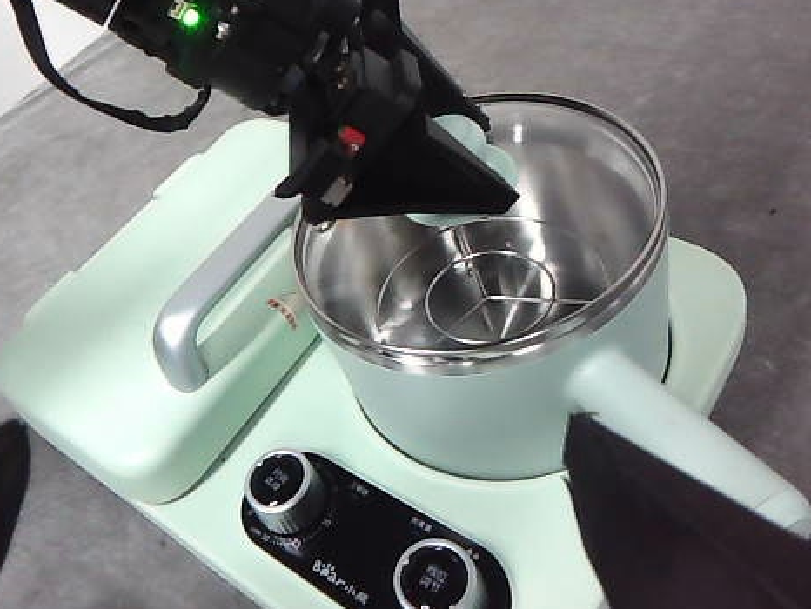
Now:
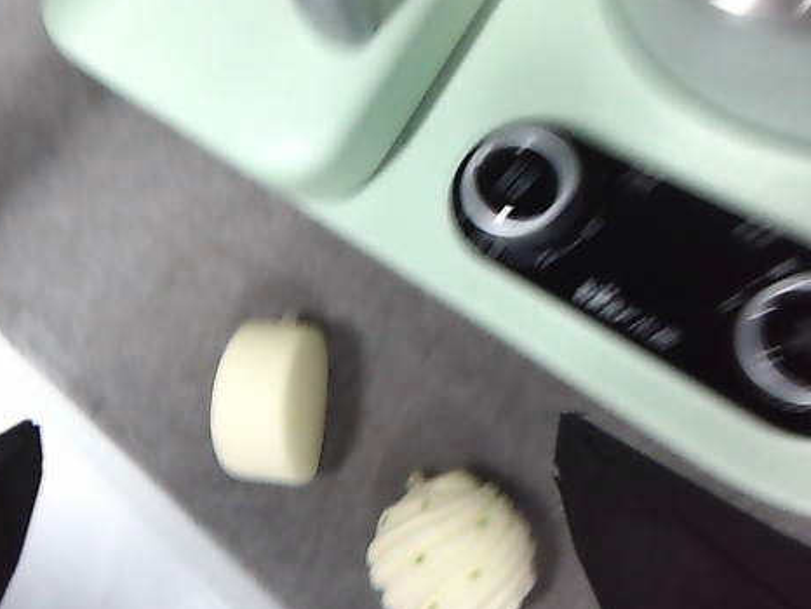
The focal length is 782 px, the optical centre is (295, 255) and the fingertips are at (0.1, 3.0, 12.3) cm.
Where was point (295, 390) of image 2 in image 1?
out of view
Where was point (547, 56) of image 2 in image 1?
[314, 412]
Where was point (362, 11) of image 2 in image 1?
[199, 369]
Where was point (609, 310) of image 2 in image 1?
[330, 580]
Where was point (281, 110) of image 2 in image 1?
[136, 429]
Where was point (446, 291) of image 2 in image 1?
[229, 570]
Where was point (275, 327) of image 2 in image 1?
out of view
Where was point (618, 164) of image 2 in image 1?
[348, 477]
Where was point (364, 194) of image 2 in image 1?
[184, 498]
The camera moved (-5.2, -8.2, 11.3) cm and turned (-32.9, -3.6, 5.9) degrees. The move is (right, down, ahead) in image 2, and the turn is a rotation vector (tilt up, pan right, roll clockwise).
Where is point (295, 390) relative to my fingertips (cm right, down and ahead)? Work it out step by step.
Match in image 1: out of view, so can't triangulate
Estimated depth: about 29.9 cm
Right of the camera = (x - centre x) * depth / focal length = (295 - 295) * 29.9 / 782 = 0.0 cm
Down from the camera = (y - centre y) * depth / focal length = (390 - 255) * 29.9 / 782 = 5.2 cm
From the fingertips = (right, down, depth) - fingertips = (0.0, 5.2, 29.9) - (0.1, 3.0, 12.3) = (-0.1, 2.2, 17.6) cm
Between the fingers? no
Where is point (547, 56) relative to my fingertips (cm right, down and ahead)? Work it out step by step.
Match in image 1: (314, 412)
Lens distortion: small
Corrected for the turn = (314, 412) rotated by (32.9, 3.6, -5.9) degrees = (359, -59)
Disparity in x = 359 - 547 = -188 px
Pixels from centre = 359 - 295 = 64 px
Depth = (focal length * move right - pixels from centre * move ahead) / disparity = (782 * (-5.2) - 64 * 11.3) / (-188) = (-4066.4 - 723.2) / (-188) = -4789.6 / (-188) = 25.5 cm
Right of the camera = (x - centre x) * depth / focal length = (547 - 295) * 25.5 / 782 = 8.2 cm
Down from the camera = (y - centre y) * depth / focal length = (56 - 255) * 25.5 / 782 = -6.5 cm
From the fingertips = (right, down, depth) - fingertips = (8.2, -6.5, 25.5) - (0.1, 3.0, 12.3) = (8.1, -9.5, 13.2) cm
Between the fingers? no
